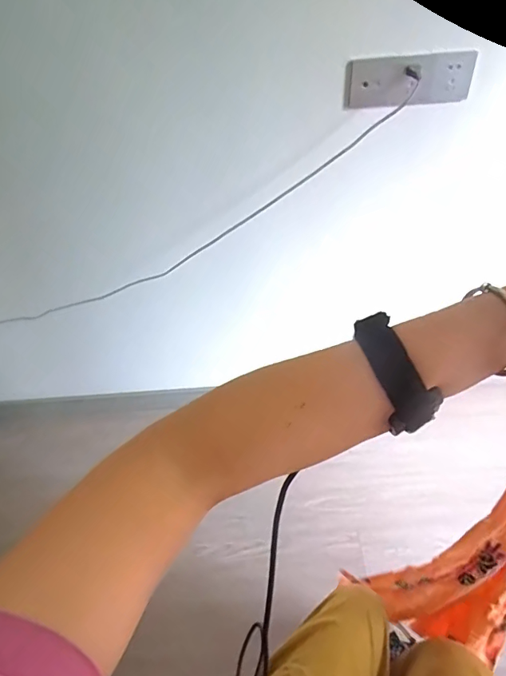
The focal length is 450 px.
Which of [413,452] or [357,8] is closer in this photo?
[357,8]

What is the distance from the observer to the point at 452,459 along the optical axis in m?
1.257

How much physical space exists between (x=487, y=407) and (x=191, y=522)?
1.215 meters

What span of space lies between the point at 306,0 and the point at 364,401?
874mm

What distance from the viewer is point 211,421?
0.259 metres

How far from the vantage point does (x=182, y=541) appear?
0.820ft

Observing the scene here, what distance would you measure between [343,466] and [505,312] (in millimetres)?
1142

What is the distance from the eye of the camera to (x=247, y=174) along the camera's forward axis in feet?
3.476

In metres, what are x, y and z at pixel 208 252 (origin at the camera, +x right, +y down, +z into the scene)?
(-0.105, -0.203, 1.060)

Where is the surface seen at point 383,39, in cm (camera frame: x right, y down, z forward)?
(27.8, -63.4, 95.2)

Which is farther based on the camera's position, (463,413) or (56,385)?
(56,385)

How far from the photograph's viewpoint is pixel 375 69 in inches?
35.42

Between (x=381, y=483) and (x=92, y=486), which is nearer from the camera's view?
(x=92, y=486)

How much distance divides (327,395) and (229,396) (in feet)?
0.187

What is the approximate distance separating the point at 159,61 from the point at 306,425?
0.737 metres

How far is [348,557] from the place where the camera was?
1179mm

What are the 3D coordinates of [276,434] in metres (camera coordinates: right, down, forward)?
(0.013, 0.054, 0.250)

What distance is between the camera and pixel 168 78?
0.785 m

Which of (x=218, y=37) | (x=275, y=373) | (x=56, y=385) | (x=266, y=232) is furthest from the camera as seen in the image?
(x=56, y=385)

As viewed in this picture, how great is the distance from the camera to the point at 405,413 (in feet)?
0.868

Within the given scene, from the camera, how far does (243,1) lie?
2.509 feet

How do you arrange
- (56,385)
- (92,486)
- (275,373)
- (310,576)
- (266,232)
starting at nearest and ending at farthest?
(92,486) < (275,373) < (266,232) < (310,576) < (56,385)

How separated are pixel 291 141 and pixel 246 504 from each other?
0.952m
